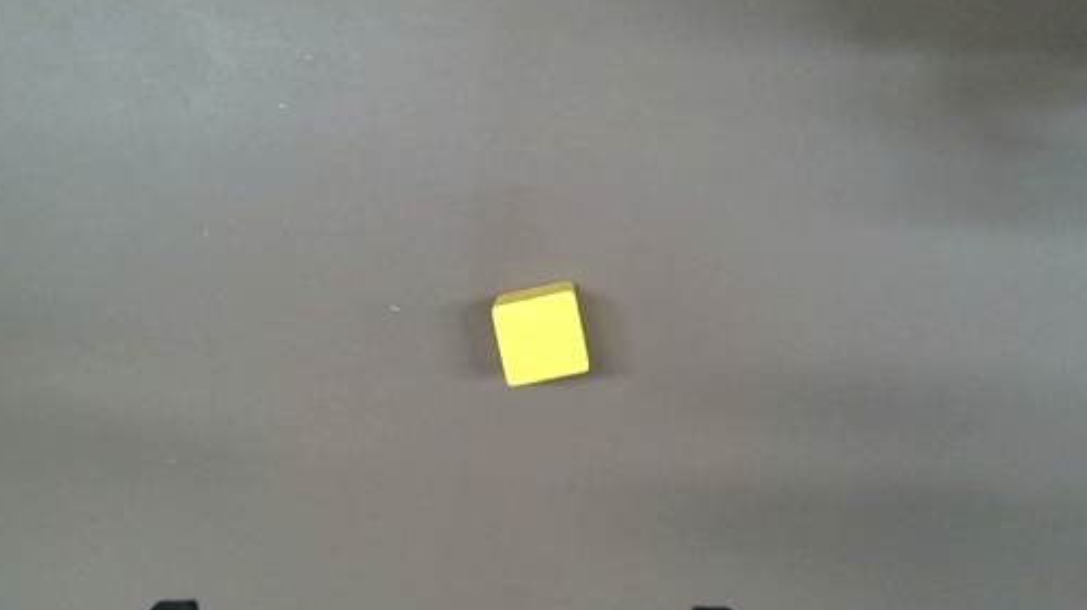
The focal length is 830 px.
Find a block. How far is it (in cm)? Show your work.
Location: (540, 340)
Endpoints: (531, 289), (550, 381)
Span in the image = √((550 - 531)² + (381 - 289)²) = 94 px
Actual span ≈ 5.5 cm
Distance = focal length × actual span / span in the image = 830 × 5.5 / 94 = 48.6 cm
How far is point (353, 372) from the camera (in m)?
0.546
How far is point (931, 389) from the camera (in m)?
0.524
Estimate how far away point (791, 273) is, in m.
0.517
